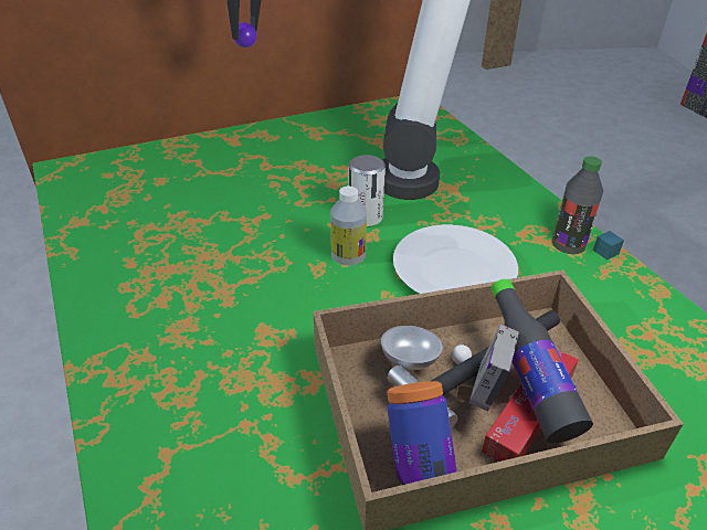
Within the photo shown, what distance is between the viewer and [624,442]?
719mm

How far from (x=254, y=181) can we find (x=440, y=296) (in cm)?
54.7

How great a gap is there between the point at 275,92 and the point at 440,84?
49.9 centimetres

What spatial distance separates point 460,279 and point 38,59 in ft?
3.003

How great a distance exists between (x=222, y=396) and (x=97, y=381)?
0.179 metres

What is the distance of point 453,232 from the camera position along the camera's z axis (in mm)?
1128

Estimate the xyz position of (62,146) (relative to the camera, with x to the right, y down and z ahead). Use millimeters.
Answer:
(-616, -252, 1335)

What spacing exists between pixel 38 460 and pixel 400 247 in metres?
1.226

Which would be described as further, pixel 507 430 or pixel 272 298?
pixel 272 298

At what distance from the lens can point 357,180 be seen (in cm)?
109.9

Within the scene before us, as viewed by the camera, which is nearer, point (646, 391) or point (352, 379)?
point (646, 391)

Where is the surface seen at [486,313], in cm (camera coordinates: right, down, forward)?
(21.1, 7.6, 96.0)

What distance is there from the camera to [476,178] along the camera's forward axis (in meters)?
1.304

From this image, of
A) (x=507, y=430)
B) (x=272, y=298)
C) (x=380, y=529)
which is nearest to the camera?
(x=380, y=529)

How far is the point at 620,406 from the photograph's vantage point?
837 mm

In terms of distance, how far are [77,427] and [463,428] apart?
50.4 centimetres

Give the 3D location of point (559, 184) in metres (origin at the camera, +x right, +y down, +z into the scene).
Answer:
(0.947, -0.368, 2.769)

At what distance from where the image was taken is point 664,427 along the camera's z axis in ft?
2.376

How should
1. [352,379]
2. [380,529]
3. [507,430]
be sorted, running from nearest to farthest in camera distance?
[380,529] → [507,430] → [352,379]

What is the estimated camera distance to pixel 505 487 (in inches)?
28.13

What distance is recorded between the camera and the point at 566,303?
94.2cm

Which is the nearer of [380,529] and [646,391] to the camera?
[380,529]

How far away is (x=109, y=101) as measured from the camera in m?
1.320
